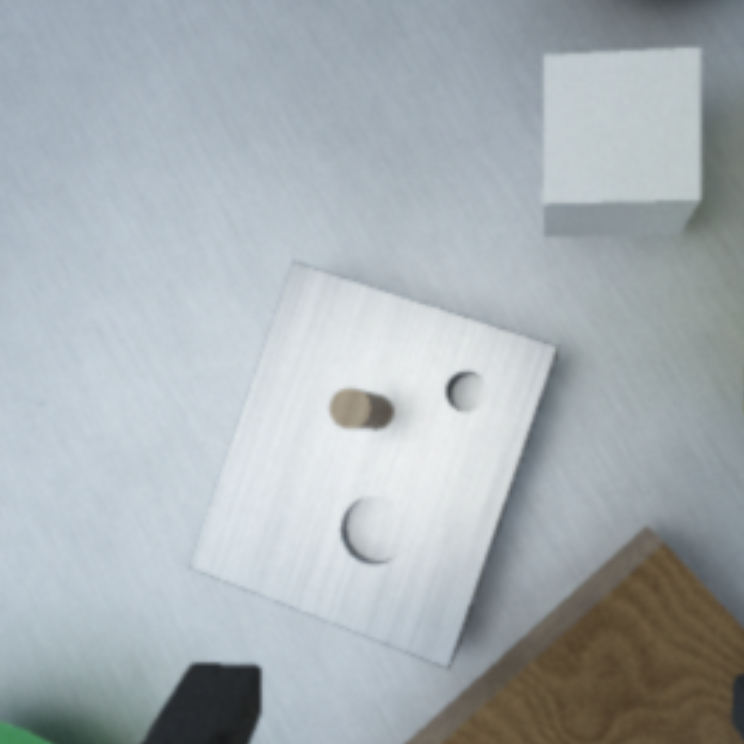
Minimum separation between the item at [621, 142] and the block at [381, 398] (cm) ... 2.8
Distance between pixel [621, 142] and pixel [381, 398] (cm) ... 7.8
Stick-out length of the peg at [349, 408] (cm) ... 2.9
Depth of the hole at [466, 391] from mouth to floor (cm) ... 1.6
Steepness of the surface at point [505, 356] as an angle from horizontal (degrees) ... 0
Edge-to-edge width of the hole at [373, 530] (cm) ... 1.7
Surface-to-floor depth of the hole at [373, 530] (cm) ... 0.8
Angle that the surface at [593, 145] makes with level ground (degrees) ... 0
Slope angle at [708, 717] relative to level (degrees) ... 31
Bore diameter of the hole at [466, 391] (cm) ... 1.0
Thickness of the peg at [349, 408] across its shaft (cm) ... 0.9
